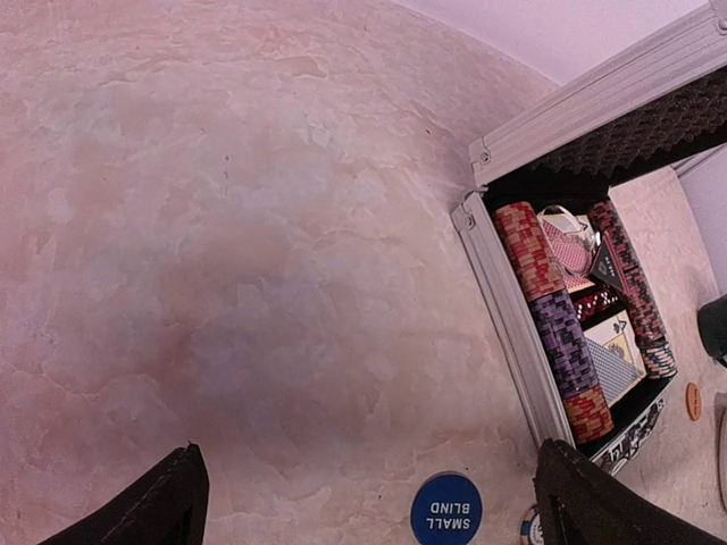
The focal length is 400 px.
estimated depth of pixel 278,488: 17.5 cm.
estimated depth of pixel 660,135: 25.0 cm.
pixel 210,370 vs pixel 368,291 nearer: Pixel 210,370.
